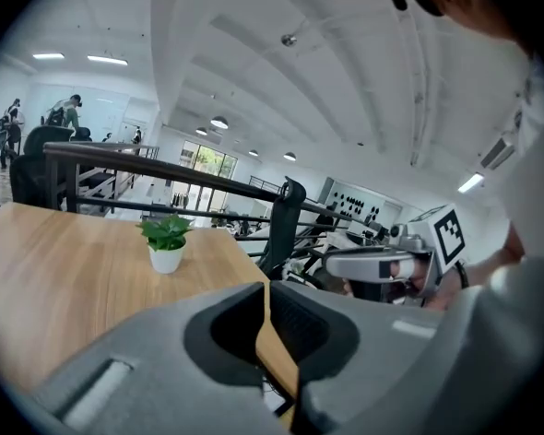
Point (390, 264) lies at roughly 0.4 ft from the camera.
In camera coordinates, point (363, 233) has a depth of 5.7 ft.
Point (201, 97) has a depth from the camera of 12.6 ft.
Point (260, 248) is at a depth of 4.6 ft.
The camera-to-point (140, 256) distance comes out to 1.1 ft.
